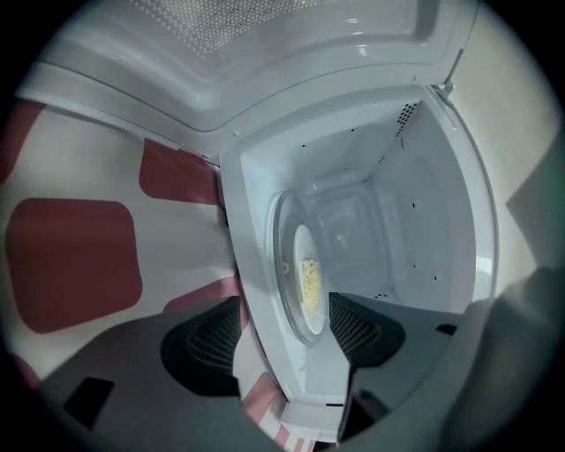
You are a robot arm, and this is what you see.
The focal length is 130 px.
Work out whether the spot at <226, 219> or the spot at <210, 158> is the more distant one.
The spot at <226, 219>
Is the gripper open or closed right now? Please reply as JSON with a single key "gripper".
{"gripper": "open"}
When you look at this picture and think about how far things are from the camera, which would you say is nearer, the spot at <230, 197> or the plate located at <303, 244>?
The spot at <230, 197>
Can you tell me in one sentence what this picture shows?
A gripper faces an open white microwave with a white dish of pale yellow food on its glass turntable, beside a red and white patterned surface.
Let me know the depth of the spot at <243, 348>. Answer in inches. A rough figure will do. Say it as you would aloud.
Four inches
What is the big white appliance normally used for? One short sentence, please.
It is a microwave, normally used for heating food.
From the camera, how far is the spot at <216, 165>? Answer in inches. A rough figure will do. Say it as you would aloud.
Five inches
